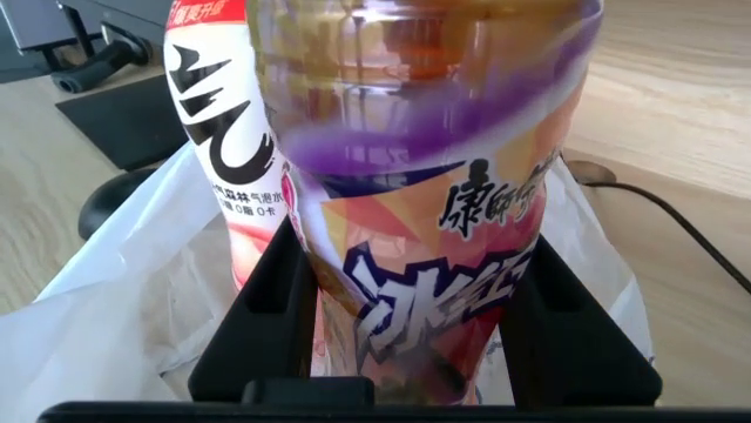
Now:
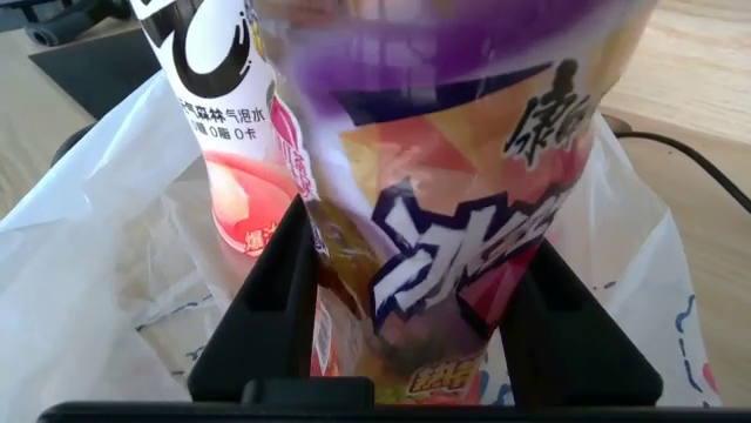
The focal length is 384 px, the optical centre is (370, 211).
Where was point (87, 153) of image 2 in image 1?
[123, 217]
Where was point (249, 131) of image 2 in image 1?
[269, 209]
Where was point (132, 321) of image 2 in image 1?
[156, 367]
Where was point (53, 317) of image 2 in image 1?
[90, 366]
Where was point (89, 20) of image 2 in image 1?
[111, 68]
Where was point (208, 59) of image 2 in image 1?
[239, 156]
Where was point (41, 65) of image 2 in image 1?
[67, 113]
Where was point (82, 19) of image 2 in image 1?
[105, 68]
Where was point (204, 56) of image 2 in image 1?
[236, 155]
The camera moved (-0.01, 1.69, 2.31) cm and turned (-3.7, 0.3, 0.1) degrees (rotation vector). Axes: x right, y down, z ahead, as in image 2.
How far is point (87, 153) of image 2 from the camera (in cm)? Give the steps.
Same point in image 1: (123, 217)
Lens distortion: small
Corrected for the turn = (123, 217) rotated by (3.7, -0.3, -0.1) degrees = (120, 193)
Shift in y = 193 − 153 = 40 px
Pixels from centre = 193 − 211 = -18 px
Depth = (focal length × move down − pixels from centre × move ahead) ÷ shift = (384 × 1.69 − (-18) × 2.31) ÷ 40 = (648.96 − (-41.58)) ÷ 40 = 690.54 ÷ 40 = 17.3 cm
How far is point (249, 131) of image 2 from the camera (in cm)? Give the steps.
Same point in image 1: (269, 209)
Lens distortion: small
Corrected for the turn = (269, 209) rotated by (3.7, -0.3, -0.1) degrees = (267, 184)
Shift in y = 184 − 131 = 53 px
Pixels from centre = 184 − 211 = -27 px
Depth = (focal length × move down − pixels from centre × move ahead) ÷ shift = (384 × 1.69 − (-27) × 2.31) ÷ 53 = (648.96 − (-62.37)) ÷ 53 = 711.33 ÷ 53 = 13.4 cm
